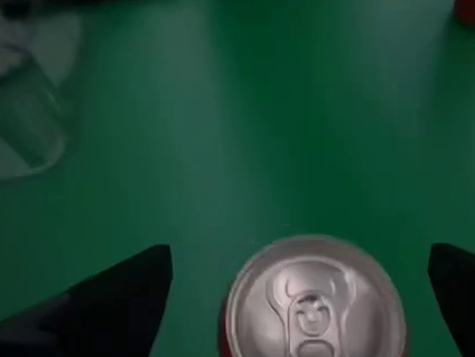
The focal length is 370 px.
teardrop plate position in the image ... Can't see any teardrop plate
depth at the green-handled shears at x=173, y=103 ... Not visible
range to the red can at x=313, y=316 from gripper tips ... 1.7 cm
